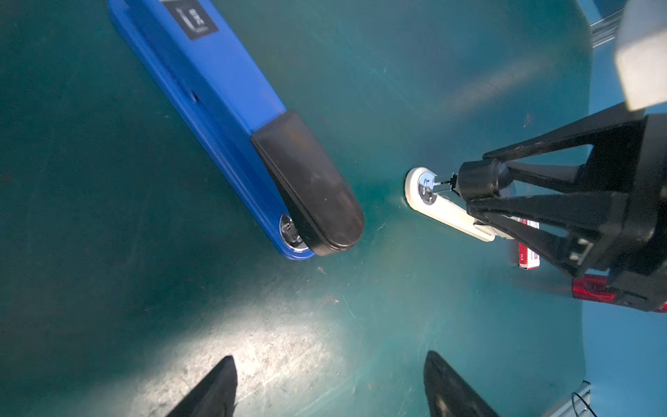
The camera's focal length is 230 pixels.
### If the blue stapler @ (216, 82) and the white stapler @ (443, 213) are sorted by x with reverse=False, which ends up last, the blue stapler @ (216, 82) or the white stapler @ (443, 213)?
The white stapler.

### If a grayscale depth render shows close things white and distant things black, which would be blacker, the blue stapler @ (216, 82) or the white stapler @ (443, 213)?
The white stapler.

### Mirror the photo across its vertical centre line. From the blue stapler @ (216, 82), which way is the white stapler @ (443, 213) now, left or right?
Left.

